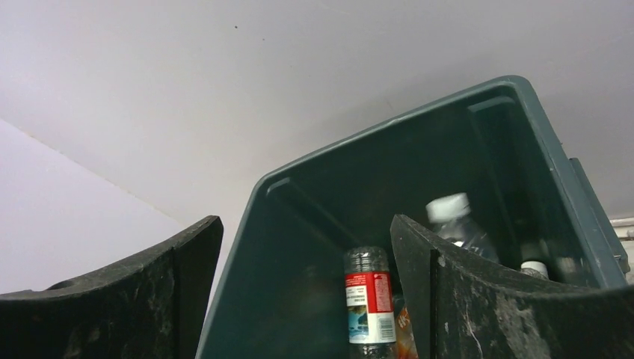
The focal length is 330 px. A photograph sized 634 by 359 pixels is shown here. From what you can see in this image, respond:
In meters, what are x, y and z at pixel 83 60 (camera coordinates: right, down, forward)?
(-0.329, -0.169, 0.446)

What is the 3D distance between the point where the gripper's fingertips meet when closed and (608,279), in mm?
146

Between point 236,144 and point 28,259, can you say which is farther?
point 28,259

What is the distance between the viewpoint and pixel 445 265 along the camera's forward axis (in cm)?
8.8

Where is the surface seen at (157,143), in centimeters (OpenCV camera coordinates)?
(-28.6, -6.8, 56.8)

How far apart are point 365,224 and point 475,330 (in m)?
0.39

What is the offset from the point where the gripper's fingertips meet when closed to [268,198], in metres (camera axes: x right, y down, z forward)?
(-0.058, 0.003, 0.268)

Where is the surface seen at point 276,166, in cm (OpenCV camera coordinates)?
(-7.2, -2.6, 54.3)

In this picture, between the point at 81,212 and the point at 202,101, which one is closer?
the point at 202,101

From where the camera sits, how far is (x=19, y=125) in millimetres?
620

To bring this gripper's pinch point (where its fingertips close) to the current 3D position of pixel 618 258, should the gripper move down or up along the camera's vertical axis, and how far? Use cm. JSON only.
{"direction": "down", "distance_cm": 2.0}

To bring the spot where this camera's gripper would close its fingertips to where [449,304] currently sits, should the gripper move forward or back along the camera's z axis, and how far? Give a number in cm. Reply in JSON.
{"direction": "back", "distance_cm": 6.4}

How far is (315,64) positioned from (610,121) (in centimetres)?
32.9

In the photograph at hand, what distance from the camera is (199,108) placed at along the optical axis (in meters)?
0.47

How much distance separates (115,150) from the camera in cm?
61.9

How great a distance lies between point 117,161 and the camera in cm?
65.3

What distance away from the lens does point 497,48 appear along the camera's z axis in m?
0.31

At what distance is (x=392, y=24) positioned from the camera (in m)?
0.32

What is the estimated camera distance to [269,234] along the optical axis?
0.40 metres

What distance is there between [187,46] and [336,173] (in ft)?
0.78

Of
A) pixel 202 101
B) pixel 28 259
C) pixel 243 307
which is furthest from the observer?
pixel 28 259

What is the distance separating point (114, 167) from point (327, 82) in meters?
0.53

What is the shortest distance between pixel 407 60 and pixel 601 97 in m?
0.20

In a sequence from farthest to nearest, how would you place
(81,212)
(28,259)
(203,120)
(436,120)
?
(81,212)
(28,259)
(203,120)
(436,120)

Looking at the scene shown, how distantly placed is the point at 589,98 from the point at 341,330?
1.296 feet

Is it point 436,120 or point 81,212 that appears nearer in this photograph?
point 436,120

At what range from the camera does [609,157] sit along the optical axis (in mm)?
386
